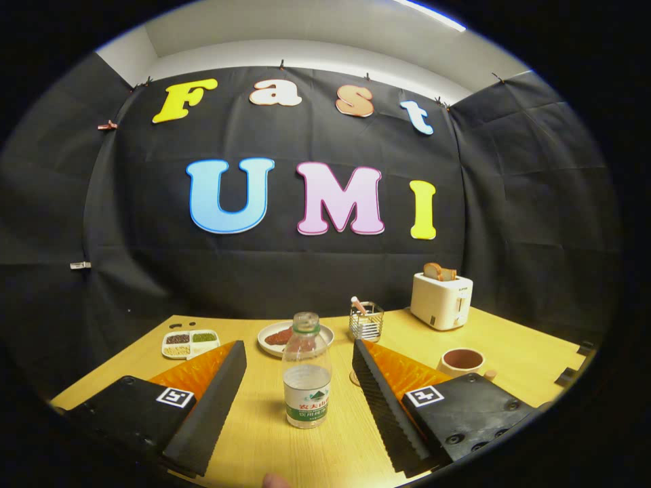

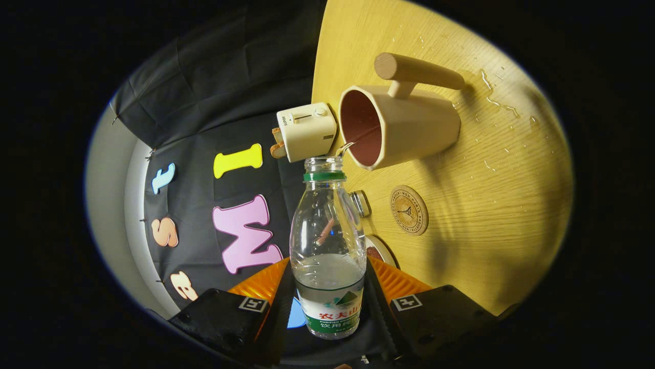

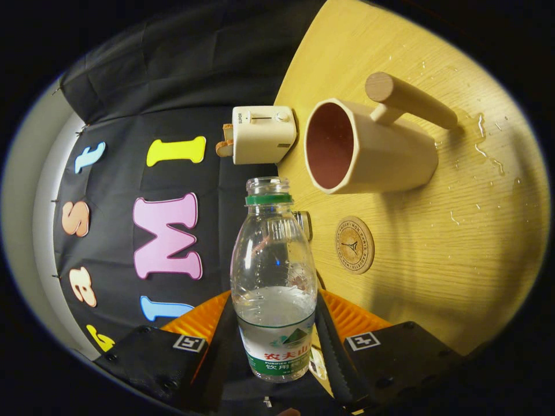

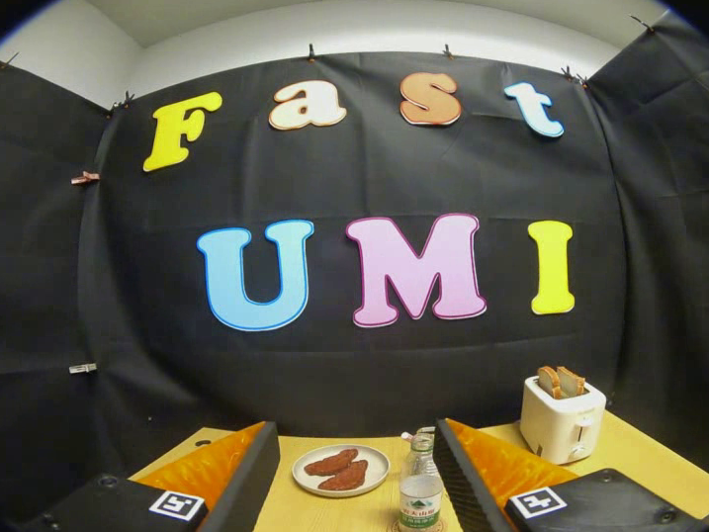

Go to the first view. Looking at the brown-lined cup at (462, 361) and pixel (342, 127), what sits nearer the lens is the brown-lined cup at (462, 361).
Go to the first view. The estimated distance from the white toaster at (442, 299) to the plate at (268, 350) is 0.48 m.
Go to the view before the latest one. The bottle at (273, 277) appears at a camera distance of 0.10 m.
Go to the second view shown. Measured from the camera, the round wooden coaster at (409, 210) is 0.25 m away.
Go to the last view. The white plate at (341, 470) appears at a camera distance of 0.53 m.
